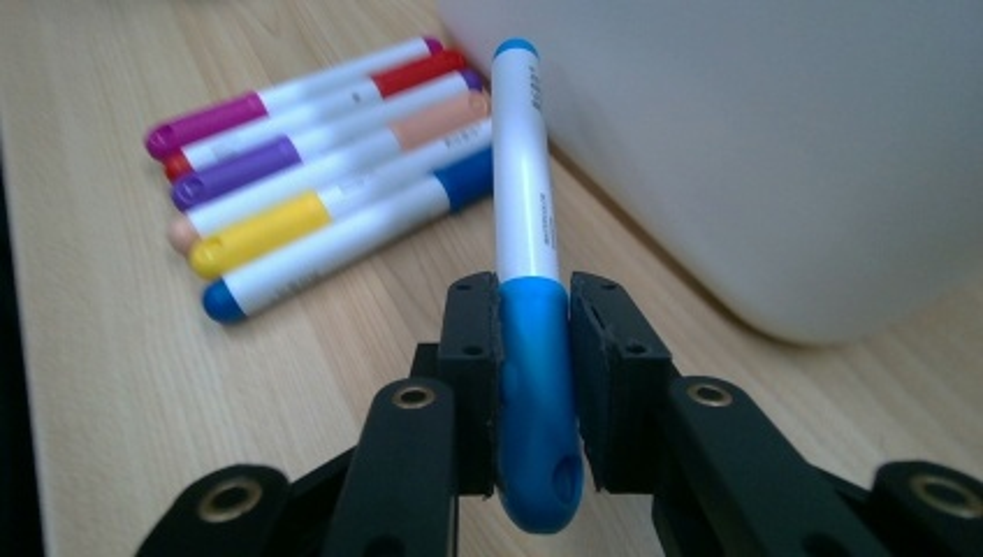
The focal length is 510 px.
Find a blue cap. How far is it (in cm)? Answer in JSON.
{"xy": [464, 177], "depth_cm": 19.1}
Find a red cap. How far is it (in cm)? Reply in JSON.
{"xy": [441, 63], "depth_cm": 22.9}
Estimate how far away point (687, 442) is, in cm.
6.5
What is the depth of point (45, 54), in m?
0.243
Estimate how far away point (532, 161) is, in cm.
14.1
